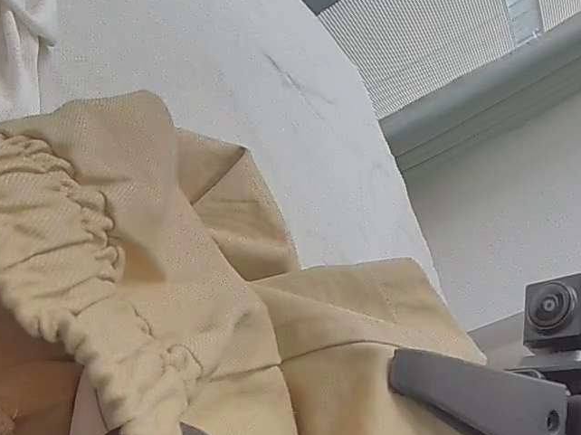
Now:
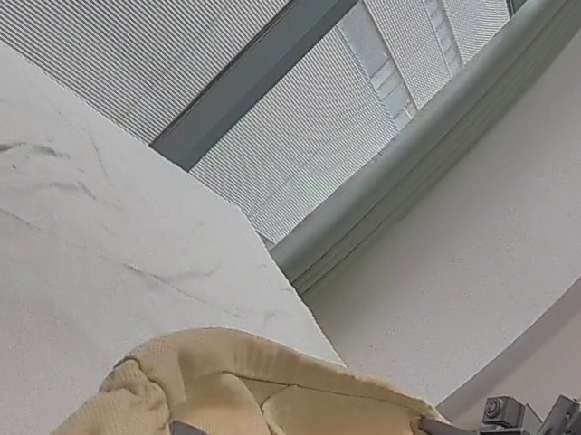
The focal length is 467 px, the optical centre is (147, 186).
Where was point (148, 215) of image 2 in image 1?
[283, 29]
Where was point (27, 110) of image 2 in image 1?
out of view
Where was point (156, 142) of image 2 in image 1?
out of view
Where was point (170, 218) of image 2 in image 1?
[301, 41]
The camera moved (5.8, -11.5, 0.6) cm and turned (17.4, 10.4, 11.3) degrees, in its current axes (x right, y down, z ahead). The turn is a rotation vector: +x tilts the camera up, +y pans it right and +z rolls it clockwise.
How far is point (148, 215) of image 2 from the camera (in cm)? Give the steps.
Same point in image 1: (283, 29)
Lens distortion: too large to triangulate
Depth ≈ 91.8 cm
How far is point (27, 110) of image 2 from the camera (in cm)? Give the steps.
Same point in image 1: out of view, so can't triangulate
Depth ≈ 84.1 cm
